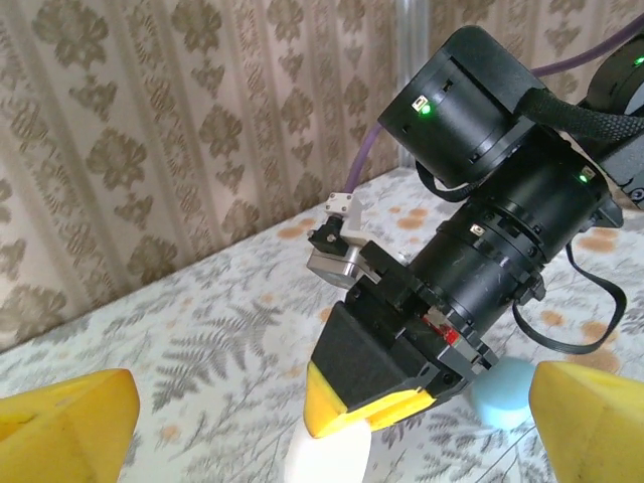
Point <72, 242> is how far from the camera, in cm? 44.5 centimetres
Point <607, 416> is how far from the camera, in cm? 6.7 centimetres
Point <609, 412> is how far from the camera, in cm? 6.7 centimetres
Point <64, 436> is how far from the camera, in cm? 6.9 centimetres
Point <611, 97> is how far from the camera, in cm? 18.2 centimetres
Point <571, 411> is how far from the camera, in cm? 7.7 centimetres
